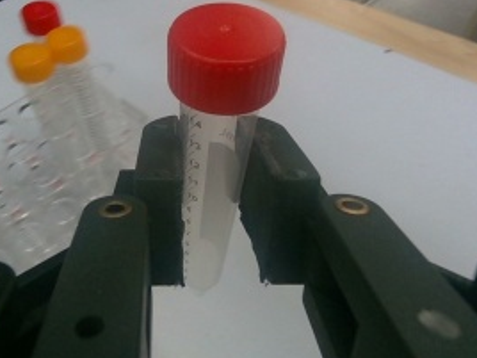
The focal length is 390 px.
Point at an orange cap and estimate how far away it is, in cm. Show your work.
Position in the image: (66, 41)
Endpoints: (52, 50), (83, 38)
Apparent span = √((83 - 52)² + (50 - 38)²) = 33 px
Real span ≈ 1.7 cm
Distance = focal length · real span / apparent span = 390 · 1.7 / 33 = 20.1 cm
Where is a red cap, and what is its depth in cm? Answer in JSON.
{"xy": [226, 38], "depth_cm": 6.2}
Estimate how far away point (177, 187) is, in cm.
7.1
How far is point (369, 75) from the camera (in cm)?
35.5
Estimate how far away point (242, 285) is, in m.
0.234
